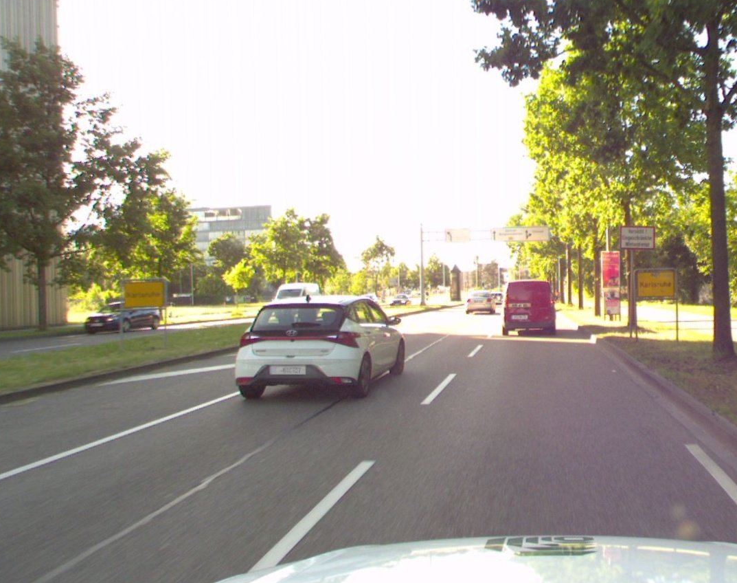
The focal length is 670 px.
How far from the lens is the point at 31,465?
22.5 feet

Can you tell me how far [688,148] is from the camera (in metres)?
16.2

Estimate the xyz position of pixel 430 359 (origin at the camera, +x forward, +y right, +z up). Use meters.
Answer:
(14.38, 1.44, -1.45)

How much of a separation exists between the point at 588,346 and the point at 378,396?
7.68 m

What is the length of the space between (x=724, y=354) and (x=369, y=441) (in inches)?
265

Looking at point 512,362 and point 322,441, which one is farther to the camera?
point 512,362

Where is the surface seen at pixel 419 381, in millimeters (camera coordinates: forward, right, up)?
(10936, 913, -1447)

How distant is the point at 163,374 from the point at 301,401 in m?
4.77

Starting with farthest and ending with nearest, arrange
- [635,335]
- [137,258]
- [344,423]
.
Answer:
[137,258] → [635,335] → [344,423]

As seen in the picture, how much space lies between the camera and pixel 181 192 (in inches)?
1801

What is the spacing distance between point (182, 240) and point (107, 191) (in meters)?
11.5

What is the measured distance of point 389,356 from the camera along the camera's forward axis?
36.9ft

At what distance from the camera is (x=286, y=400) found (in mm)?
9786

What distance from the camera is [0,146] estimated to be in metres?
33.3

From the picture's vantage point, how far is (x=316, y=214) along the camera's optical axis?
75.0 m

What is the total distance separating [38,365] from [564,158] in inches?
604

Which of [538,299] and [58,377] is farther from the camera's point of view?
[538,299]

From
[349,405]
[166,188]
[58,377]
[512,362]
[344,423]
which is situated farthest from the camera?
[166,188]

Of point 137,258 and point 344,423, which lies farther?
point 137,258

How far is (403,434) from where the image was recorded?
7058mm

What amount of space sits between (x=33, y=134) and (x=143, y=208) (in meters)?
5.31

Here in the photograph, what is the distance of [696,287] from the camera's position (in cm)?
4890

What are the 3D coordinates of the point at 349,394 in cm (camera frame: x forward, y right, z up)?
(894, -15, -132)
